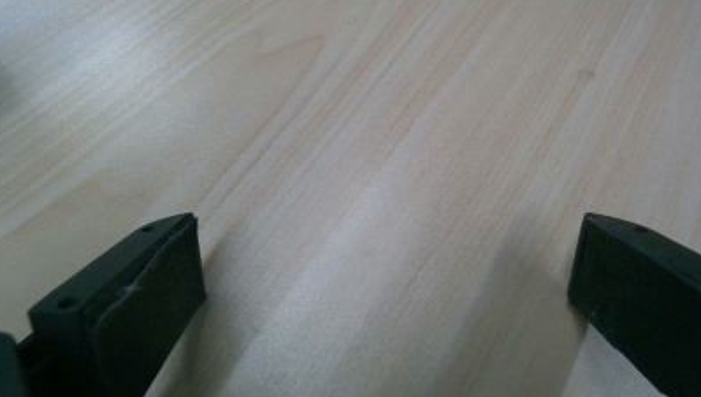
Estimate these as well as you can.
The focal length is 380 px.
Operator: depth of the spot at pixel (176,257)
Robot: The spot at pixel (176,257) sits 3.0 inches from the camera.
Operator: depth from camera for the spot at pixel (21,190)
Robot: From where the picture was taken, the spot at pixel (21,190) is about 4.4 inches away.
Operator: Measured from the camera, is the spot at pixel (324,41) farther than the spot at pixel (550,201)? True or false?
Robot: True.
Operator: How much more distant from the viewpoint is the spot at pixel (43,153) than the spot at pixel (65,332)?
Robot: The offset in depth of the spot at pixel (43,153) relative to the spot at pixel (65,332) is 2.5 inches.
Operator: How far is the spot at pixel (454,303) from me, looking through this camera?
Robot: The spot at pixel (454,303) appears at a camera distance of 3.9 inches.
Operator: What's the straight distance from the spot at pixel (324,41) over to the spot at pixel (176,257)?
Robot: Between the spot at pixel (324,41) and the spot at pixel (176,257), the distance is 3.9 inches.
